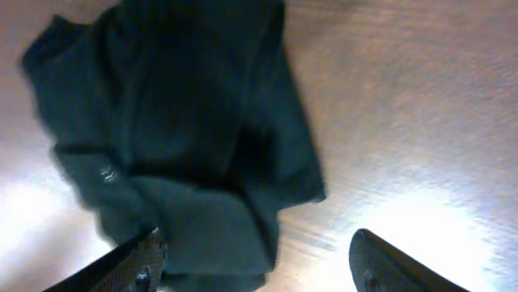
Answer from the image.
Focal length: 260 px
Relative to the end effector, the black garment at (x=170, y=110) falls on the left.
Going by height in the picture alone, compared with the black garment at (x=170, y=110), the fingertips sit lower.
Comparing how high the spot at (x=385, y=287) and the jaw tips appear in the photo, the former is lower.
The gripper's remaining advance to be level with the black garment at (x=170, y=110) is 0.11 metres.
